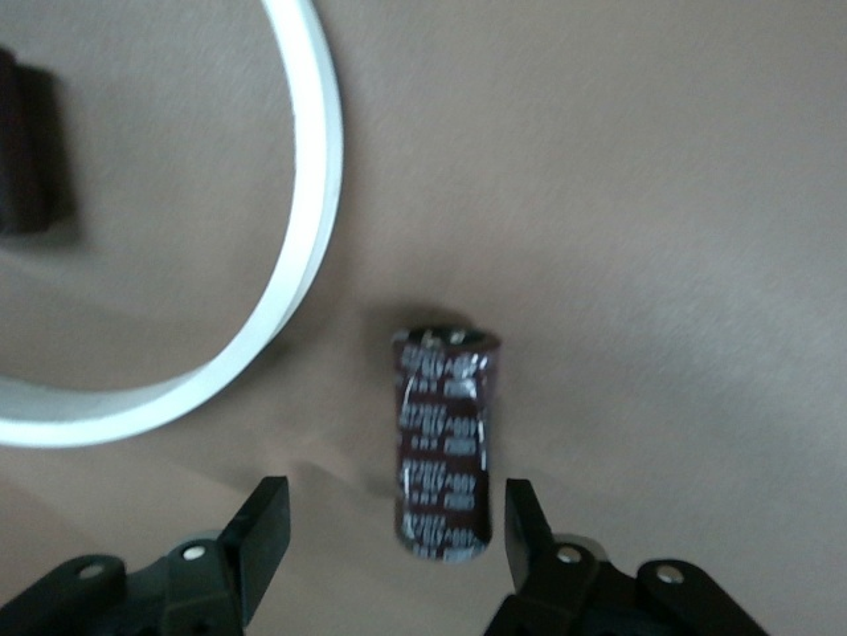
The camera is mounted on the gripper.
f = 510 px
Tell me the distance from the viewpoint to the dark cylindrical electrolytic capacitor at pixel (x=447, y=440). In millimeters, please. It's about 138 mm away.
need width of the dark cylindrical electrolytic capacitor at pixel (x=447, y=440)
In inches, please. Around 1.0 in, I'd say.
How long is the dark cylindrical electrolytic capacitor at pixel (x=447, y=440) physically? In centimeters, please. 6.7 cm, roughly.
